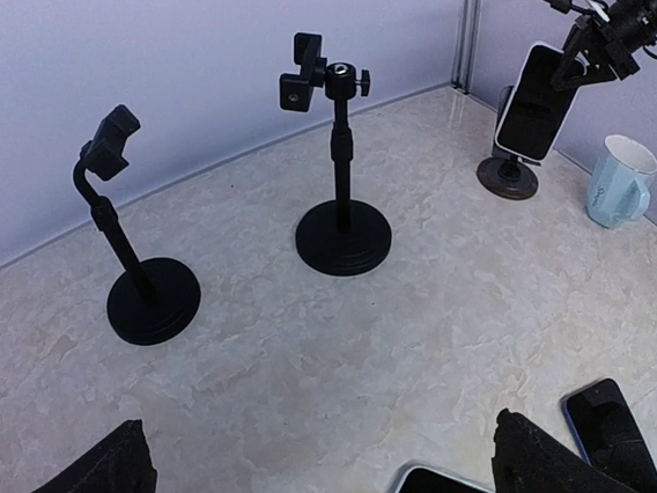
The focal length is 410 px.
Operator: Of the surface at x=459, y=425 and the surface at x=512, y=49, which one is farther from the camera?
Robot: the surface at x=512, y=49
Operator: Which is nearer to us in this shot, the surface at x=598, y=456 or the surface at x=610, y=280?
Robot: the surface at x=598, y=456
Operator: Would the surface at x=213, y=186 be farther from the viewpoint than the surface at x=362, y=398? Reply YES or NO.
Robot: YES
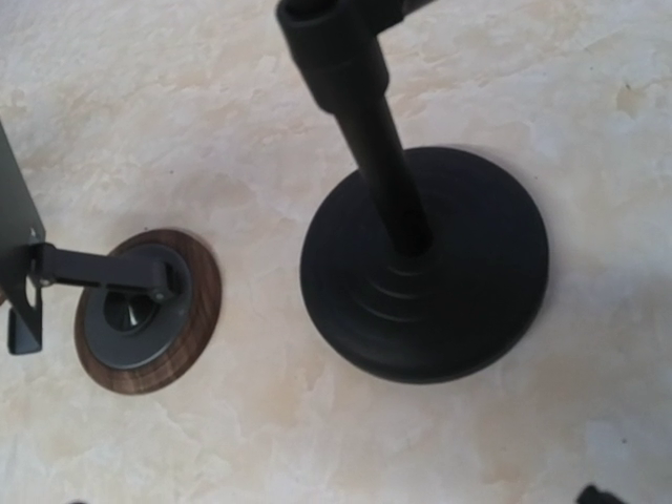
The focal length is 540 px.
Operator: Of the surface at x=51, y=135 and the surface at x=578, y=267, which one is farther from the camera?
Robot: the surface at x=51, y=135
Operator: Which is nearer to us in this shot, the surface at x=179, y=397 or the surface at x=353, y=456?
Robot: the surface at x=353, y=456
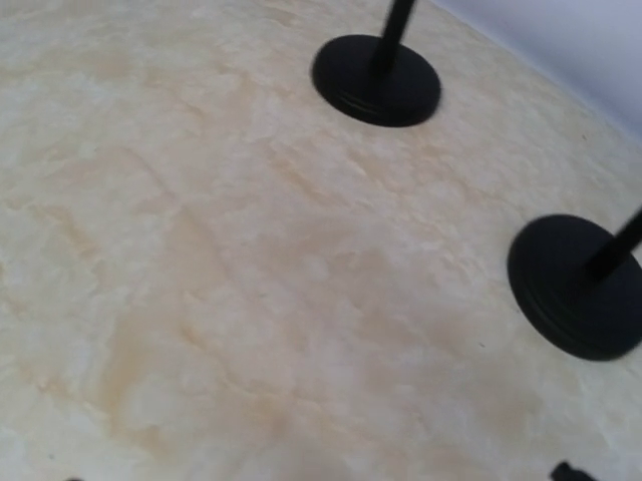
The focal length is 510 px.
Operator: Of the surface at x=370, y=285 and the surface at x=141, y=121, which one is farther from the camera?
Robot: the surface at x=141, y=121
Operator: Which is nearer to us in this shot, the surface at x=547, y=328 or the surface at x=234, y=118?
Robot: the surface at x=547, y=328
